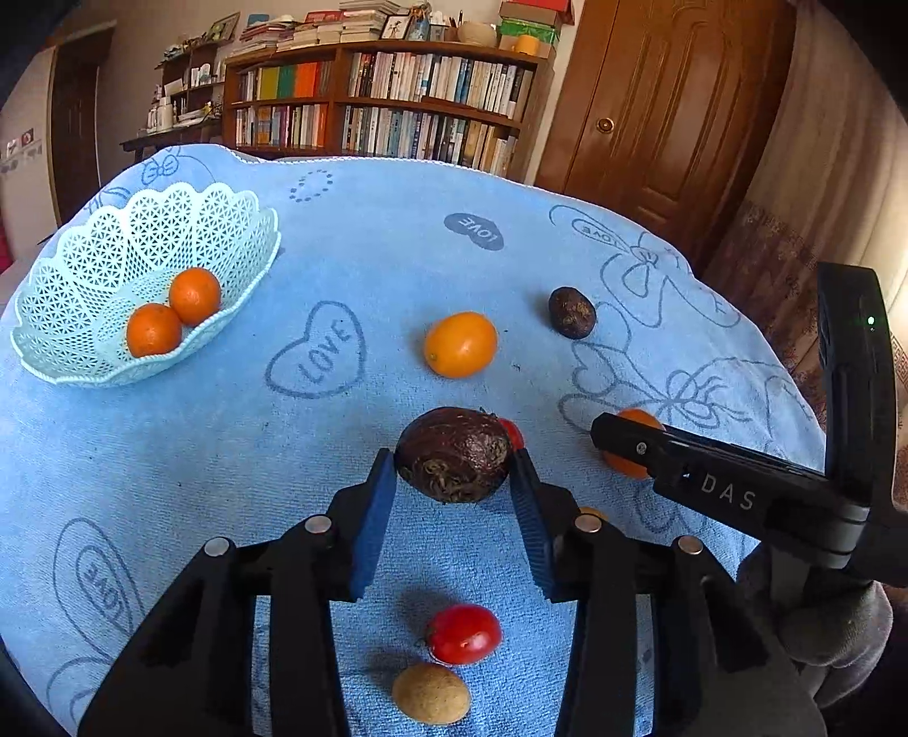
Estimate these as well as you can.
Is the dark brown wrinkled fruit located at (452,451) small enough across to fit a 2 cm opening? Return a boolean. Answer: False
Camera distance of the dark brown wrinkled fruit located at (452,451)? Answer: 11.0 cm
